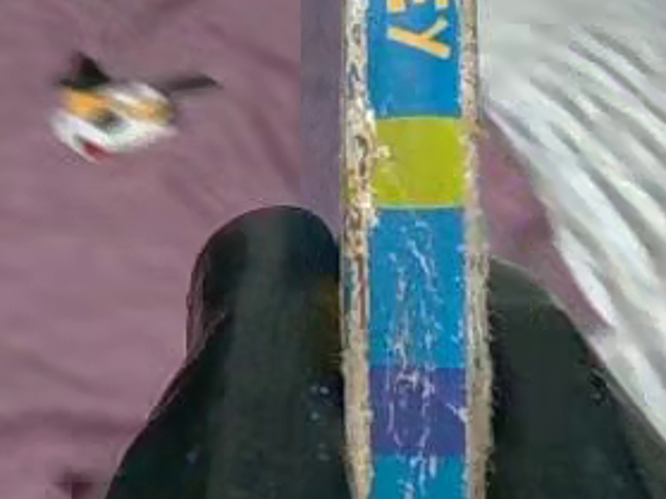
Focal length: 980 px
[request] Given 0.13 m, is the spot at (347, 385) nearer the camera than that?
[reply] Yes
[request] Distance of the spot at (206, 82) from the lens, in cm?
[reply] Approx. 73.9 cm
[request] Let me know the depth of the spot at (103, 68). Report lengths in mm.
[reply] Approx. 768 mm
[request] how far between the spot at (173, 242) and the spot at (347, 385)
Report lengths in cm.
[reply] Approx. 52.9 cm
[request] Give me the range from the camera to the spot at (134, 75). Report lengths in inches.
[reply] Approx. 29.8 in
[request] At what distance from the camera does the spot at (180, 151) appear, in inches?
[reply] Approx. 26.3 in
